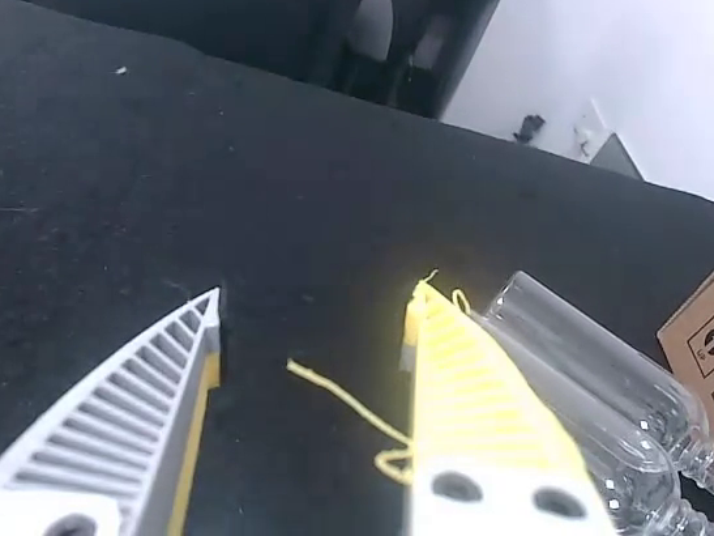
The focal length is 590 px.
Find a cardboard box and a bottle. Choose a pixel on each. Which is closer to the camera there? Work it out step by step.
Cardboard box: pixel (692, 339), depth: about 31.0 cm
Bottle: pixel (526, 310), depth: about 27.0 cm
Depths: 27.0 < 31.0
Answer: bottle
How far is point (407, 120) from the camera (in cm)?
43.5
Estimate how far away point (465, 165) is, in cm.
40.9
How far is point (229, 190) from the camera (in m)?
0.329
